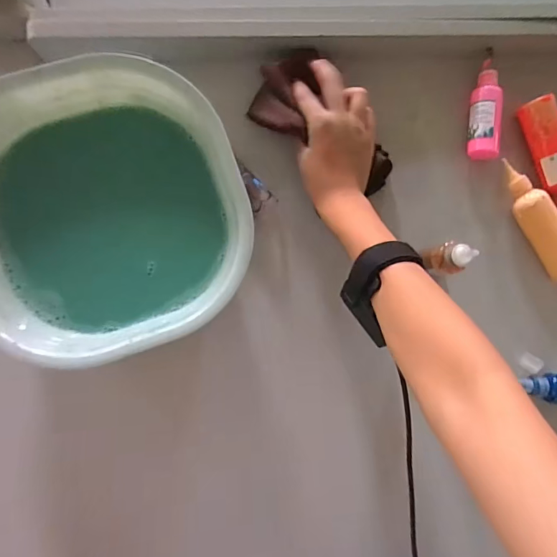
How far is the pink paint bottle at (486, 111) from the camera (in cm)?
46.2
